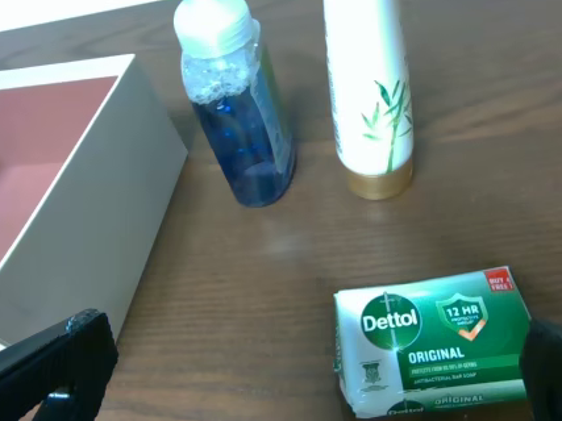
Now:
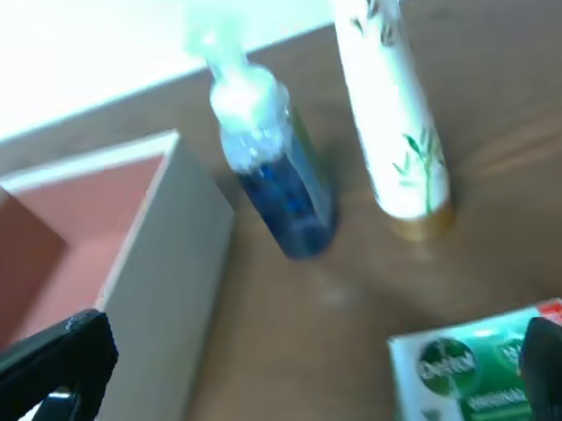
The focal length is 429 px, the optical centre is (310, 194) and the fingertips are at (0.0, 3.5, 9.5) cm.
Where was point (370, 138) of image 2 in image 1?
[342, 83]
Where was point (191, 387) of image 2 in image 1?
[123, 325]
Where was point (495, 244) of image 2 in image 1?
[448, 210]
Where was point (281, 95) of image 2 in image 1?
[252, 26]
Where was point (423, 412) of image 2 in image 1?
[362, 363]
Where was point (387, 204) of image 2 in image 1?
[348, 157]
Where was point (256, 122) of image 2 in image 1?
[222, 50]
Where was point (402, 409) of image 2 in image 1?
[341, 359]
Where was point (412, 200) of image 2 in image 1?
[375, 155]
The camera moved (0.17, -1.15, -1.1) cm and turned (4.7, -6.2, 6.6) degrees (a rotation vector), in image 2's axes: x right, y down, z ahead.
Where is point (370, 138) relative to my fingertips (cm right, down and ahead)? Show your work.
In image 1: (342, 83)
Lens distortion: small
With the camera's turn undone = (342, 83) rotated by (-4.7, 6.2, -6.6) degrees = (377, 113)
Parallax in y = 113 - 138 = -25 px
Pixels from centre = 113 - 194 = -81 px
Depth = (focal length * move down - pixels from centre * move ahead) / parallax = (429 * (-1.15) - (-81) * (-1.1)) / (-25) = (-493.35 - 89.1) / (-25) = -582.45 / (-25) = 23.3 cm
Right of the camera = (x - centre x) * depth / focal length = (370 - 310) * 23.3 / 429 = 3.3 cm
Down from the camera = (y - centre y) * depth / focal length = (138 - 194) * 23.3 / 429 = -3.0 cm
From the fingertips = (right, down, depth) - fingertips = (3.3, -3.0, 23.3) - (0.0, 3.5, 9.5) = (3.3, -6.5, 13.8) cm
Between the fingers? no
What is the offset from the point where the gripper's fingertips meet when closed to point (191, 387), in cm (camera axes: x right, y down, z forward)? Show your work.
In image 1: (123, 325)
Lens distortion: small, but the parallax is too slight for a reliable depth
Depth ~ 26.9 cm
Right of the camera = (x - centre x) * depth / focal length = (191 - 310) * 26.9 / 429 = -7.5 cm
Down from the camera = (y - centre y) * depth / focal length = (387 - 194) * 26.9 / 429 = 12.1 cm
From the fingertips = (right, down, depth) - fingertips = (-7.5, 12.1, 26.9) - (0.0, 3.5, 9.5) = (-7.5, 8.6, 17.4) cm
Between the fingers? no
